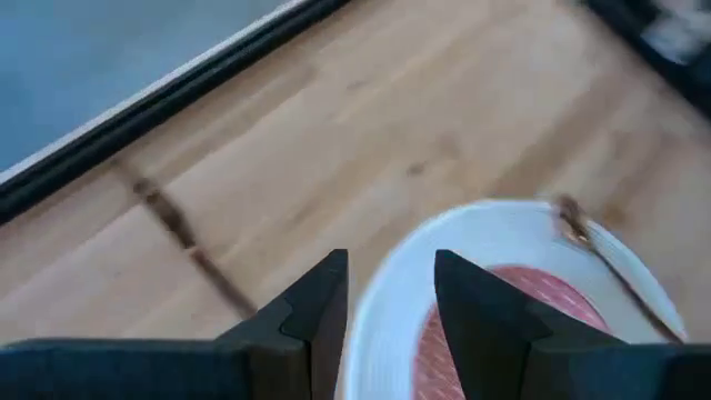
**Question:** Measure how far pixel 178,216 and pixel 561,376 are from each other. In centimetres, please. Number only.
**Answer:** 34.6

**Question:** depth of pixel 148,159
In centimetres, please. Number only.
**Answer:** 34.4

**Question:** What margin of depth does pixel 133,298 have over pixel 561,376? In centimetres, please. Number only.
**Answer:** 26.0

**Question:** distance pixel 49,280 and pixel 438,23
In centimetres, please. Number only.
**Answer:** 48.9

